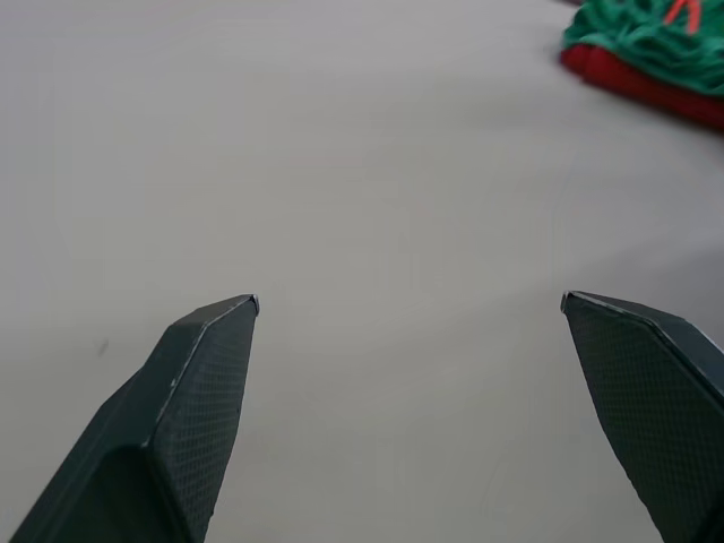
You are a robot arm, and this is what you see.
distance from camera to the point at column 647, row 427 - 7 cm
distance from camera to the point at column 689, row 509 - 6 cm
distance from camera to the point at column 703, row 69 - 43 cm
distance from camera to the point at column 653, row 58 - 44 cm
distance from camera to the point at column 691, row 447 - 6 cm
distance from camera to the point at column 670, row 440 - 7 cm
